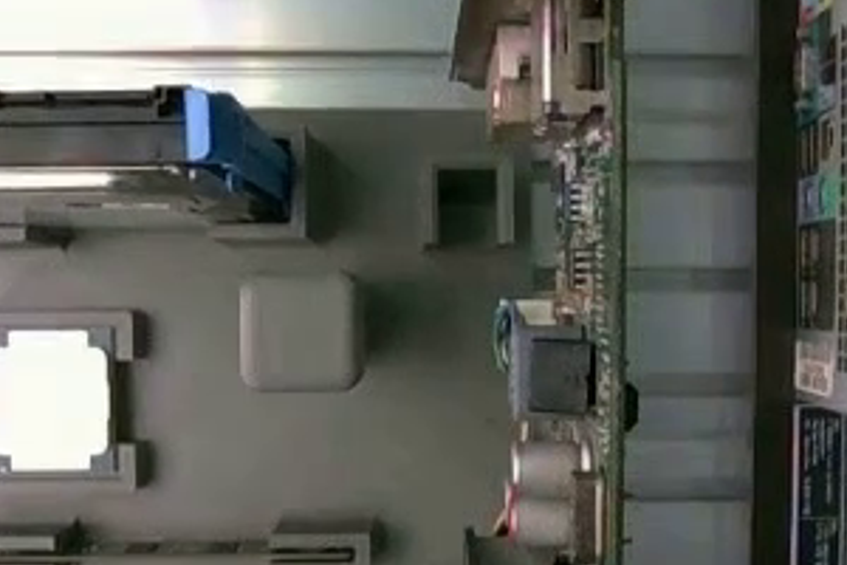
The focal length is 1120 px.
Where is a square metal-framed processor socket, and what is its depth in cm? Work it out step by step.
Position in the image: (52, 368)
Edge pixels: (60, 314), (60, 478)
Size in pixels = 478 - 314 = 164 px
Actual size ≈ 5.8 cm
Distance from the camera = focal length × actual size / size in pixels = 1120 × 5.8 / 164 = 39.6 cm
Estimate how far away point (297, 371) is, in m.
0.269
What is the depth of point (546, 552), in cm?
14.0
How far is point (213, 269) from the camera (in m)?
0.407
